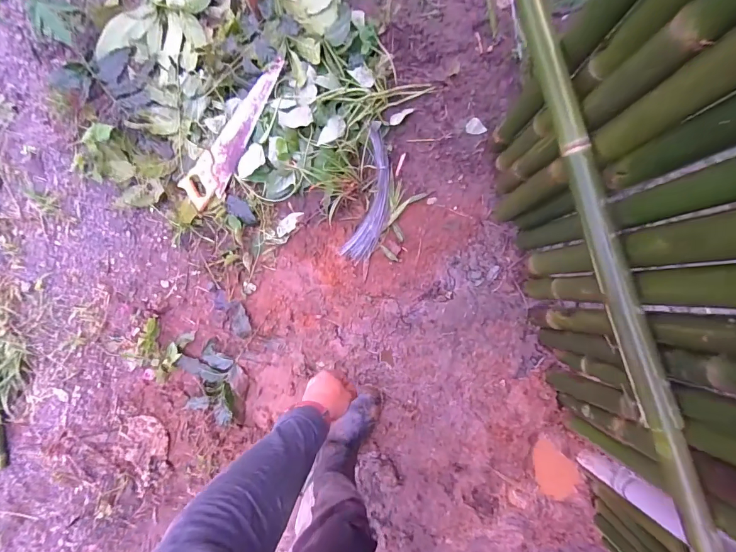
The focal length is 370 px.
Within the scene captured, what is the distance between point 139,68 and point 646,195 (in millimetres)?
1380

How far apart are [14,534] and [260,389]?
1200 millimetres

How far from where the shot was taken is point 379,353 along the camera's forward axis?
3.464 feet

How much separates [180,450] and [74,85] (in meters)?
1.20

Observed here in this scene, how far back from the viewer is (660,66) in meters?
0.43

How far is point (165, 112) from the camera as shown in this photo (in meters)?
1.16

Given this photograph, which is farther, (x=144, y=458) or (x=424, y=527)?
(x=144, y=458)

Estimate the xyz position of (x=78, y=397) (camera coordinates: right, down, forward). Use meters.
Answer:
(-0.980, 0.410, 1.267)

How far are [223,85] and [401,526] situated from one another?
1.33 m

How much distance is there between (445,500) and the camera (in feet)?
3.36

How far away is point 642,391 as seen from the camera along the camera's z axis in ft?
1.83

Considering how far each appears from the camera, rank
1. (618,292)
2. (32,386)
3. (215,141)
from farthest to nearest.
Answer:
(32,386), (215,141), (618,292)

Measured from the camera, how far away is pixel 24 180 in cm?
129.5

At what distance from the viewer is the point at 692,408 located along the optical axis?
1.732ft

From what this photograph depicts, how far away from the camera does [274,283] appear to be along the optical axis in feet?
3.63

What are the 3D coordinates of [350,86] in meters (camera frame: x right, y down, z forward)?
(-0.045, -0.490, 0.967)

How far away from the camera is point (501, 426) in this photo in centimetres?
98.6

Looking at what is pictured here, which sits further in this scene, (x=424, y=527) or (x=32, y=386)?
(x=32, y=386)

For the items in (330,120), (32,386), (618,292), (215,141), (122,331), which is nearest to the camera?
(618,292)

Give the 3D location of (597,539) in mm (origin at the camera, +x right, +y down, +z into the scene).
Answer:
(585, 673, 955)

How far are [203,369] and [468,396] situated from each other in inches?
30.71

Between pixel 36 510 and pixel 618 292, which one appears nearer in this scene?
pixel 618 292

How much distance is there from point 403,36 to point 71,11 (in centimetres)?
107.0
